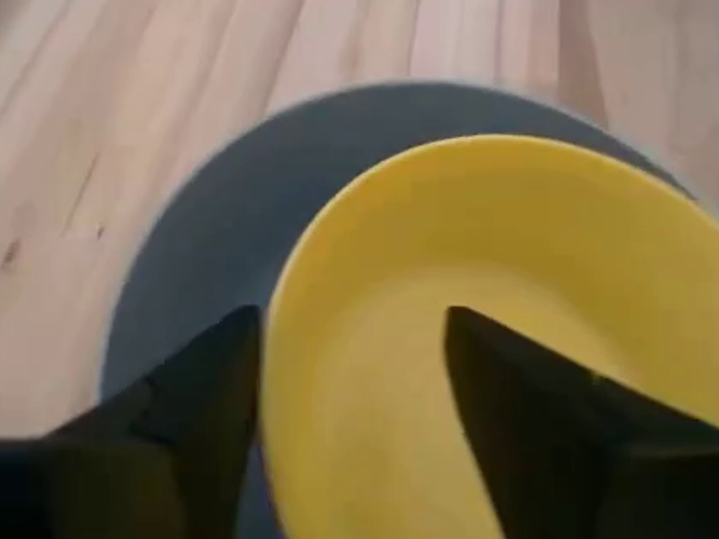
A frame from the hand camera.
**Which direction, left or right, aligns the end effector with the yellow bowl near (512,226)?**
right

